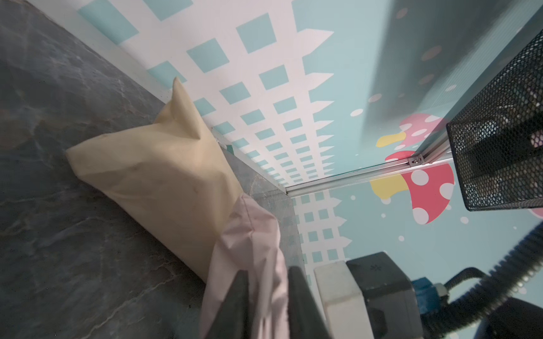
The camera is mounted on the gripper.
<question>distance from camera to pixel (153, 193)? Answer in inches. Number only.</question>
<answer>4.4</answer>
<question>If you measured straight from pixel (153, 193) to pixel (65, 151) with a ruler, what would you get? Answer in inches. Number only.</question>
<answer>1.6</answer>
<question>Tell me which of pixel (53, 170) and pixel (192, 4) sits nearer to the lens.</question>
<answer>pixel (53, 170)</answer>
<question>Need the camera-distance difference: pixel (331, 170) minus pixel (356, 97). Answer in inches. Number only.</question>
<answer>13.3</answer>
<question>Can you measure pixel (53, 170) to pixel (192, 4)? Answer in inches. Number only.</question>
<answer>5.4</answer>
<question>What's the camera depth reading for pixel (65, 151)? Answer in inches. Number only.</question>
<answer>3.8</answer>
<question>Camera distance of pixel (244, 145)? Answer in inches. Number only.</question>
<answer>15.3</answer>
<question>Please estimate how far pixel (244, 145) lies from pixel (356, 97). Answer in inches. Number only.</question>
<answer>7.8</answer>
